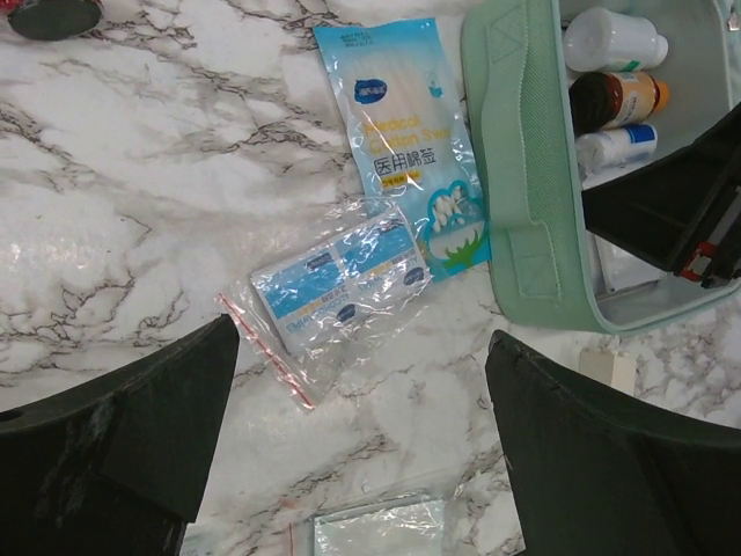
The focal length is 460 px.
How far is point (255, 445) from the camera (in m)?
0.254
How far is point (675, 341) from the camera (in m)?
0.472
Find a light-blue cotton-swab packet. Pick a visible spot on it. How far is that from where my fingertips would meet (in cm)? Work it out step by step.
Where the fingertips would meet: pixel (354, 340), depth ≈ 14.9 cm
Light-blue cotton-swab packet: pixel (405, 127), depth ≈ 30.7 cm
Ahead = object depth - fingertip depth = 30.7 - 14.9 = 15.8 cm
Right of the fingertips ≈ 2.8 cm
Down from the fingertips ≈ -12.4 cm
Total distance = sqrt(ahead^2 + right^2 + down^2) = sqrt(15.8^2 + 2.8^2 + (-12.4)^2) = 20.3 cm
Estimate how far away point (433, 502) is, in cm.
30.1
